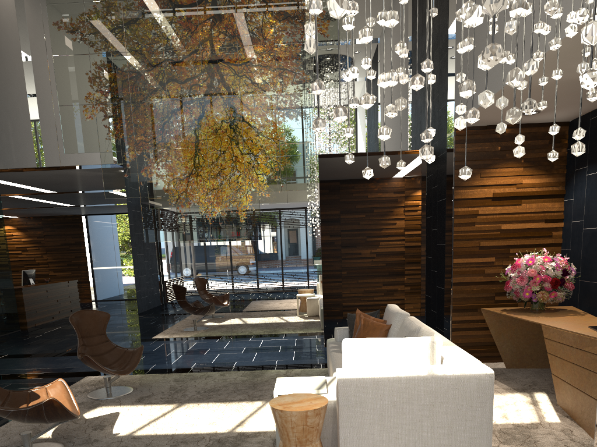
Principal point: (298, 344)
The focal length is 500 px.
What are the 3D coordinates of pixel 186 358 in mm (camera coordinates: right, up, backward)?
(-1613, -213, -7261)

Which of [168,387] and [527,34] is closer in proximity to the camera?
[527,34]

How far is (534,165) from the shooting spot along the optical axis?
5803mm

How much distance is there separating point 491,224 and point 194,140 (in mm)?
3761

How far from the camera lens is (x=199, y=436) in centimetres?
419

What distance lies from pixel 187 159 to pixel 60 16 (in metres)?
2.19

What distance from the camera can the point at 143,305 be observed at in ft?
25.0

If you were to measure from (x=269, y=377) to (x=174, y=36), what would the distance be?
167 inches

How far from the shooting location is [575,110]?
5227mm

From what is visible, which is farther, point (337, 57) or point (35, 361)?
point (35, 361)

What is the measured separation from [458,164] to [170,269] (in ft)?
13.9

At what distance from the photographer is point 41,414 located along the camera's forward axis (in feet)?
12.0

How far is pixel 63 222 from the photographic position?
52.6 feet

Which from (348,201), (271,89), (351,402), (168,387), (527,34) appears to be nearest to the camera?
(351,402)

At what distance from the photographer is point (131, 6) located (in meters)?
5.99

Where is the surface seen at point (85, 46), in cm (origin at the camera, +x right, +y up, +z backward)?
(-257, 361, -608)

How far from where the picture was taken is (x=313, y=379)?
13.4 feet

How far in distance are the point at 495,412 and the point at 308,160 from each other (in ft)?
12.5

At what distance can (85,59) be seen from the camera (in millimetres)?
6108

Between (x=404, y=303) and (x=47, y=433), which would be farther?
(x=404, y=303)

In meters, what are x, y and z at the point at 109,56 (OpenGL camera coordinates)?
(-2.29, 3.50, -6.09)

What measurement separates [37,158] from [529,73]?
767cm

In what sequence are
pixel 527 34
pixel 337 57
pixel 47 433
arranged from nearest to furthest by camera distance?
pixel 527 34, pixel 47 433, pixel 337 57
